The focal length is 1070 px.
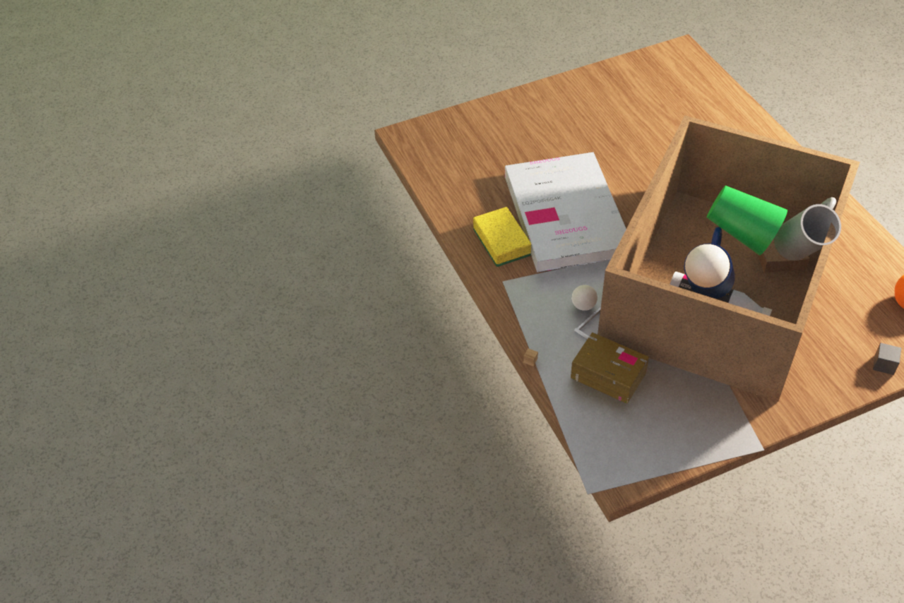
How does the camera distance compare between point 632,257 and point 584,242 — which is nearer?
point 632,257

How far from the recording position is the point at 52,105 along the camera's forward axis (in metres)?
3.166

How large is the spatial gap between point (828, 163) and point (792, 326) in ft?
1.255

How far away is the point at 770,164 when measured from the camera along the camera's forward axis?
6.023ft

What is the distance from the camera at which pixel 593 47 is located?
10.754ft

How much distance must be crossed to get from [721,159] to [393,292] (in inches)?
39.92

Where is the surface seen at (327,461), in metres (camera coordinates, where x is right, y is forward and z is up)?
(-0.272, 2.331, -0.349)

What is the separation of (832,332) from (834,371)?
0.082 m

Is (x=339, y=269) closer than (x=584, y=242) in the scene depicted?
No

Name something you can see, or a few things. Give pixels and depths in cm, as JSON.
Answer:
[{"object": "mug", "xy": [814, 227], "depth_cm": 172.8}]

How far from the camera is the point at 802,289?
180.9 cm

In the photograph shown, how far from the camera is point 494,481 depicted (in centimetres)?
228.5

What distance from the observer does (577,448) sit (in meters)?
1.617

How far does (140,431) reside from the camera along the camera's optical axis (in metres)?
2.395

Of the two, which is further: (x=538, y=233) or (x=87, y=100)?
(x=87, y=100)

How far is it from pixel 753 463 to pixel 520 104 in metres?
0.914

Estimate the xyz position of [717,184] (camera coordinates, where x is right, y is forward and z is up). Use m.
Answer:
(0.478, 1.917, 0.210)

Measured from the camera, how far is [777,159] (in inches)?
71.71
